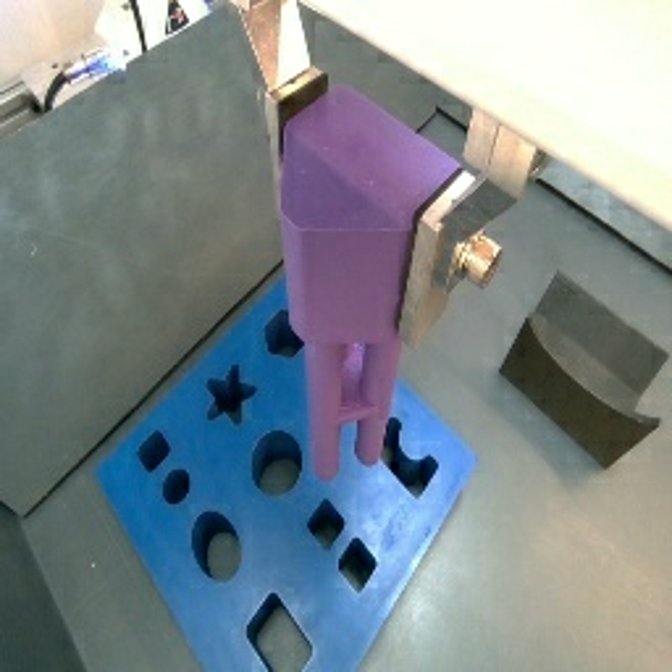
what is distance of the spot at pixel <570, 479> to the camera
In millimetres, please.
387

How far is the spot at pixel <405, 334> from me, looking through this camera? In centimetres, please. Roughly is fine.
15

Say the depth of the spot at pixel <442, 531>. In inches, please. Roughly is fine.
14

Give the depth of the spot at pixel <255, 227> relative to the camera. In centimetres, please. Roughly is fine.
47

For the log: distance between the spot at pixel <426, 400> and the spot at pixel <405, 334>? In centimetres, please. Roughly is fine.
29

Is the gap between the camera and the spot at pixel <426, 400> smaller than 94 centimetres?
Yes

